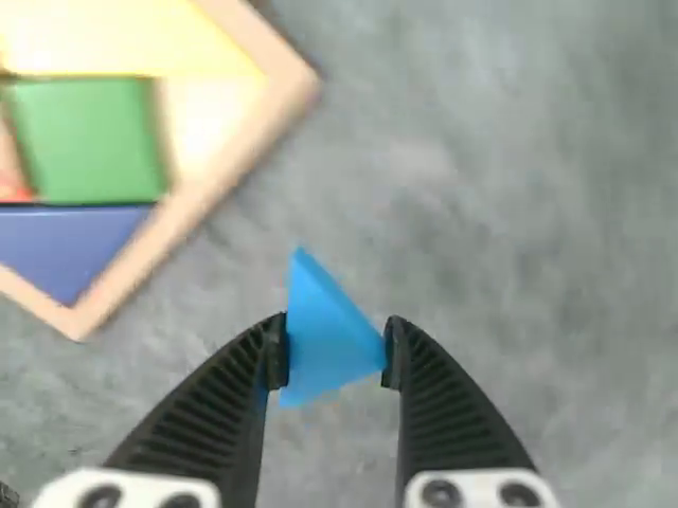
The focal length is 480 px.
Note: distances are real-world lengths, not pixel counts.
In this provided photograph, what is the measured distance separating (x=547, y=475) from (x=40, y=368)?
217 mm

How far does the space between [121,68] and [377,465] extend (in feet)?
0.593

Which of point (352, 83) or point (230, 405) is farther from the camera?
point (352, 83)

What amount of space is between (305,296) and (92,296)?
89mm

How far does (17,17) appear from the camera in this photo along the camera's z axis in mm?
129

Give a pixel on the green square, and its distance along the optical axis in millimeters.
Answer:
[86, 139], 144 millimeters

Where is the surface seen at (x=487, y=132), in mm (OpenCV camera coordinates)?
(52, -39, 162)

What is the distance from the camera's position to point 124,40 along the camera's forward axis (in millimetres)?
135

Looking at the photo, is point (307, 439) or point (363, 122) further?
point (307, 439)

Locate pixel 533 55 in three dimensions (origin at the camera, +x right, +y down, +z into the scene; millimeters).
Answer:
(64, -62, 154)

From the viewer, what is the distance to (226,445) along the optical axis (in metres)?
0.084

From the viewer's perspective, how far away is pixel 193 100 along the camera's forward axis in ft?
0.481

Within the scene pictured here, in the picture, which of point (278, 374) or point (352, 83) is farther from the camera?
point (352, 83)

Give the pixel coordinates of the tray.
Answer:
(185,201)

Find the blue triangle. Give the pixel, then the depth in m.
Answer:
[319,318], 0.119 m

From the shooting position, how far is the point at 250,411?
0.093m

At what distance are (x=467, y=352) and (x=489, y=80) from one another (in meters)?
0.103

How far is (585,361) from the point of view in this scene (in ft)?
0.651

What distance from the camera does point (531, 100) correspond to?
0.522ft

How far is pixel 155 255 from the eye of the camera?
16.5cm
